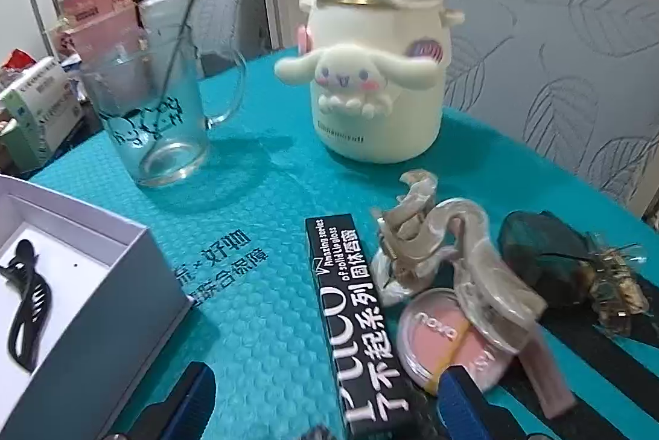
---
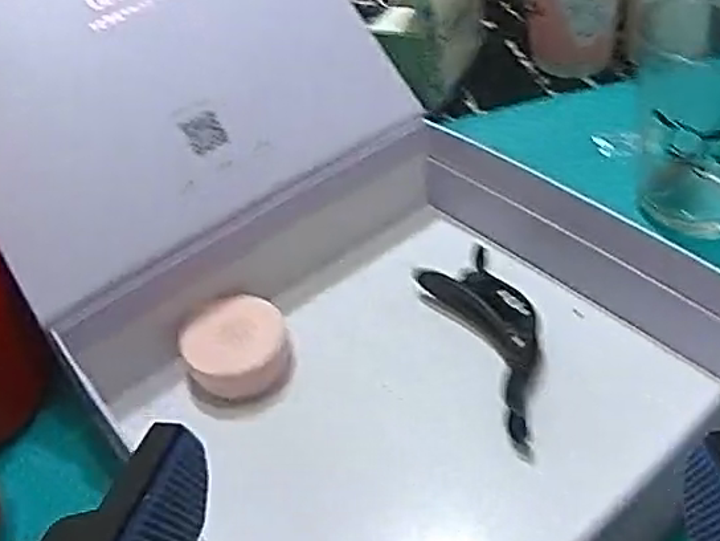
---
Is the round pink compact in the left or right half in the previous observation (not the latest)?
right
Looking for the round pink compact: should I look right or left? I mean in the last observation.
left
